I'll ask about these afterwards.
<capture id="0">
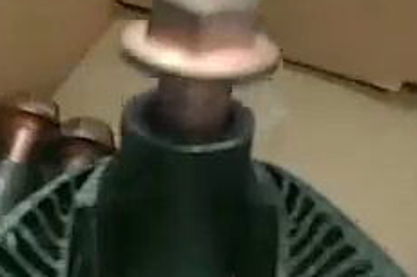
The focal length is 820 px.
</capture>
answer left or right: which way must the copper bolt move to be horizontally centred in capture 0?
Right.
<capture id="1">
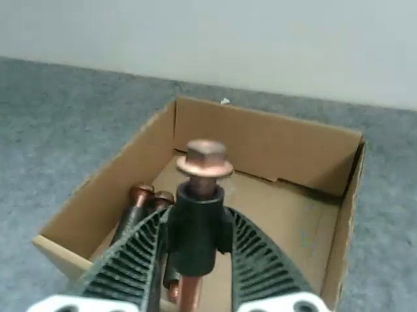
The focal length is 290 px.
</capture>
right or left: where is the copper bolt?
Left.
